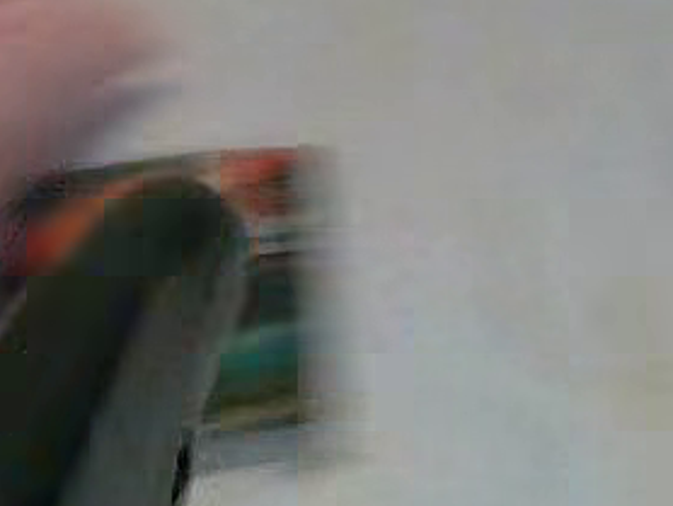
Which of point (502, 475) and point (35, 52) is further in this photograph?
point (35, 52)

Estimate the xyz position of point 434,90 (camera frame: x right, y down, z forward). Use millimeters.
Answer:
(61, -100, 601)

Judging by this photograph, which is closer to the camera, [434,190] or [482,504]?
[482,504]

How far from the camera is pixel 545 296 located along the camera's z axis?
1.386ft

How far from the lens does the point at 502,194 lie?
0.494 metres

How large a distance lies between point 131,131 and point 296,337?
20.7 cm

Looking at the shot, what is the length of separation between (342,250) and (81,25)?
177 millimetres

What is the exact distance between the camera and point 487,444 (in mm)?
353

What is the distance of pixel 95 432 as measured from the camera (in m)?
0.068

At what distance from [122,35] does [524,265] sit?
25.2 centimetres

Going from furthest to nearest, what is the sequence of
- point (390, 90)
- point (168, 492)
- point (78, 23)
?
point (390, 90)
point (78, 23)
point (168, 492)

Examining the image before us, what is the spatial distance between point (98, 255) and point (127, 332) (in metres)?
0.013

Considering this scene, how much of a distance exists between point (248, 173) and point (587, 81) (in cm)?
24.4

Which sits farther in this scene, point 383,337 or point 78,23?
point 78,23

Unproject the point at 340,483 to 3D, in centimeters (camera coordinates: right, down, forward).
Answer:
(0.2, 7.6, 33.9)

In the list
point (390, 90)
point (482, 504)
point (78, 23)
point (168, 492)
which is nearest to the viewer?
point (168, 492)

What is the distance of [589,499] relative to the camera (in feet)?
1.092

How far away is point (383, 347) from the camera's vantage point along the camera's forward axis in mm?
394

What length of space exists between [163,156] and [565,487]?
0.283m

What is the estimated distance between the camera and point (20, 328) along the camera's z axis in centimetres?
7.4

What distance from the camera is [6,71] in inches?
16.50

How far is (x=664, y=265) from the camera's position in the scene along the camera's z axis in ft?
1.446

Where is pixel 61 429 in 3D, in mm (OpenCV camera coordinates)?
(-17, 11, 66)
